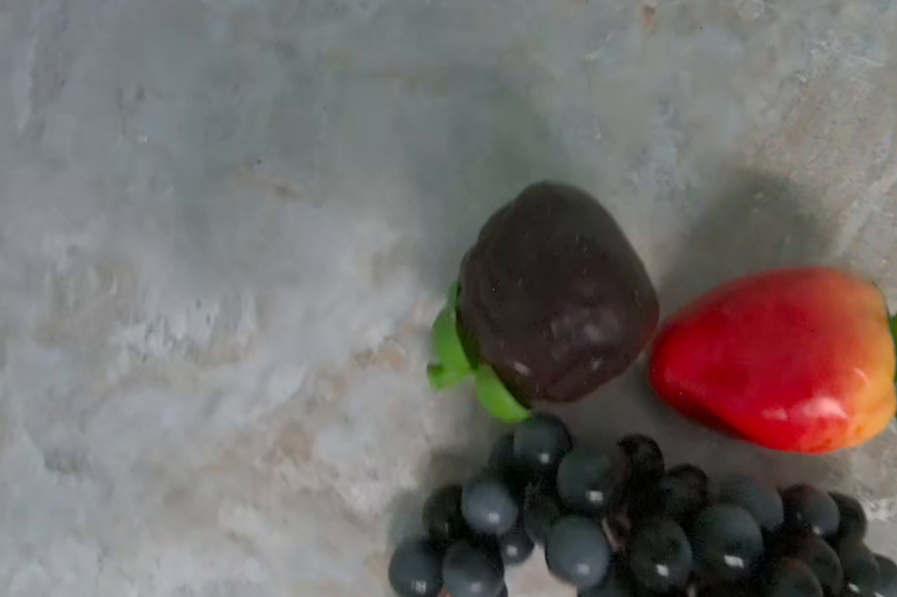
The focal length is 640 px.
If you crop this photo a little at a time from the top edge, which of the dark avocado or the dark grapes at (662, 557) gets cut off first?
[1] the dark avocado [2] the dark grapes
[1] the dark avocado
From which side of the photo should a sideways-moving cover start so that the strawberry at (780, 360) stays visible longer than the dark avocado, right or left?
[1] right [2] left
[2] left
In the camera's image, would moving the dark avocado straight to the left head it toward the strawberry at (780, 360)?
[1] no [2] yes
[1] no
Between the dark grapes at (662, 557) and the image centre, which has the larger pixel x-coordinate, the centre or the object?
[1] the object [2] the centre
[1] the object
